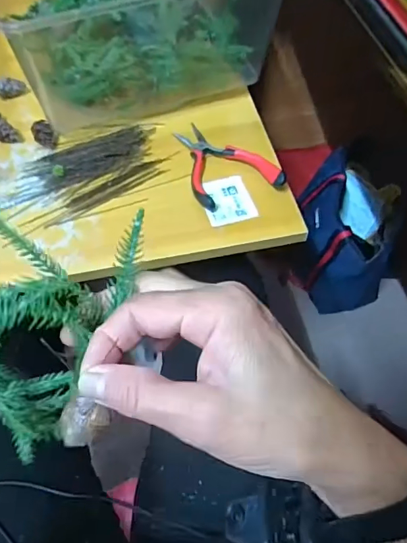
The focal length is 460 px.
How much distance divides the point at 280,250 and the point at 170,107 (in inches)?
20.83

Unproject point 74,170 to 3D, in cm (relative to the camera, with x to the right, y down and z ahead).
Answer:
(-14.1, -11.0, 50.2)

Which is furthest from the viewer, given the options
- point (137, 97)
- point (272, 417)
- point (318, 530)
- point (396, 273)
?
point (396, 273)

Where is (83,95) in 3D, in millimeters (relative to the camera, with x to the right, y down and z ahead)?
(-144, -212, 562)

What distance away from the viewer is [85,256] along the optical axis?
0.447 m

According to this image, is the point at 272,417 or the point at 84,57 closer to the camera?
the point at 272,417

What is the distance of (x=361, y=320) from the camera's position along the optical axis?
1003 millimetres

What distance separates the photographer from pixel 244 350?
18.1 centimetres

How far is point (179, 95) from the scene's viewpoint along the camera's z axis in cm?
57.1

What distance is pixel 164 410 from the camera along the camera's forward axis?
17.9 cm

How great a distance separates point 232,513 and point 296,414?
84mm

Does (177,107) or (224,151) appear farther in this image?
(177,107)

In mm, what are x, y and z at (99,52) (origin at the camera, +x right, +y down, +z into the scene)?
(-123, -258, 555)

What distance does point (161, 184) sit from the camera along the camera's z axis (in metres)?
0.502

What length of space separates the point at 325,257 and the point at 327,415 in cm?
69.9

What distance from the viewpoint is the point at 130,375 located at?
0.188 m

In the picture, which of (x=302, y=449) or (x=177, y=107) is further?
(x=177, y=107)

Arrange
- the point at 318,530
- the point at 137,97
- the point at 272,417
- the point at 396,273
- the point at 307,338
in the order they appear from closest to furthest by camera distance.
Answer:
the point at 272,417 → the point at 318,530 → the point at 137,97 → the point at 307,338 → the point at 396,273

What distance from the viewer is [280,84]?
43.36 inches

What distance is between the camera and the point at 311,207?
2.921 feet

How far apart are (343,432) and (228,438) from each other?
4.9cm

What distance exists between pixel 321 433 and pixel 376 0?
0.353 meters

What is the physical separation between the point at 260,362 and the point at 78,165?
39.2 cm
